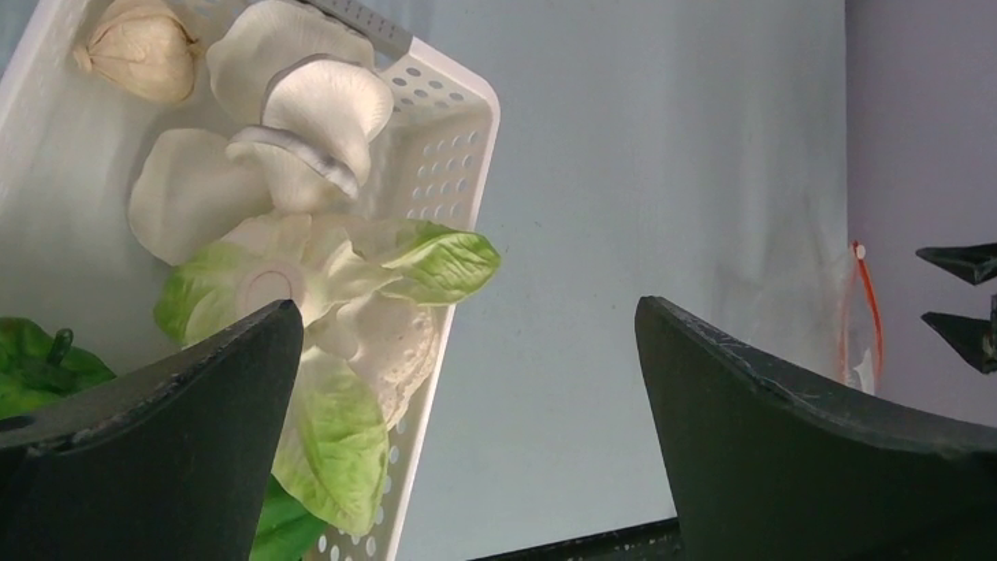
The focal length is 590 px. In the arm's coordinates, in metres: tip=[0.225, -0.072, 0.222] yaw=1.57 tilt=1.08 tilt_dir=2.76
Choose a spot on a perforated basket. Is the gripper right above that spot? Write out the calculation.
Perforated basket: pixel (30, 253)
Where the gripper would land: (320, 300)
Gap right in the image: about -0.099 m
Gap up in the image: about 0.021 m
Image right, in the arm's axes = (cos(yaw), sin(yaw)) = (cos(1.57), sin(1.57)) = (0.001, 1.000)
Image up, in the arm's axes = (-sin(yaw), cos(yaw)) = (-1.000, 0.001)
Move = gap right * image right + gap up * image up = -0.099 * (0.001, 1.000) + 0.021 * (-1.000, 0.001) = (-0.021, -0.099) m
New position = tip + move = (0.225, -0.072) + (-0.021, -0.099) = (0.204, -0.171) m
Length of the move = sqrt((-0.021)^2 + (-0.099)^2) = 0.101 m
Lined up (within 0.02 m)? 0.101 >= 0.02, so no
